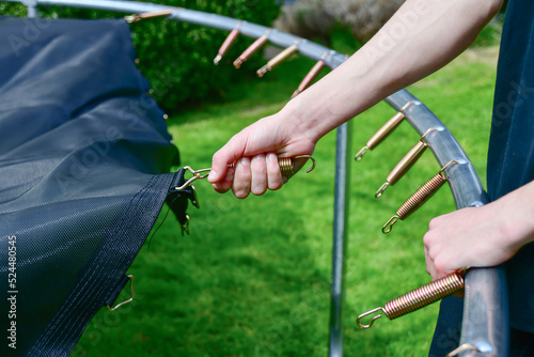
Which of the brass spring at column 281, row 161 and the spot at column 518, row 295 is at the greater distance from the camera?
=> brass spring at column 281, row 161
Determine the distance from the spot at column 11, row 269 to the brass spring at column 281, row 161. (Unit: cm) Roughly is fine.
=> 34
What's the distance to the spot at column 69, row 288 from the camera position in cm? Roughly is fine.
=> 96
Is the spot at column 437, row 59 out past 50 cm from the camera?
=> Yep
What is the depth value of the spot at column 11, row 269 in cm? Roughly is fine.
=> 94
distance from the spot at column 437, row 59 to the spot at column 518, row 295 in cm? Roughly is fine.
=> 26
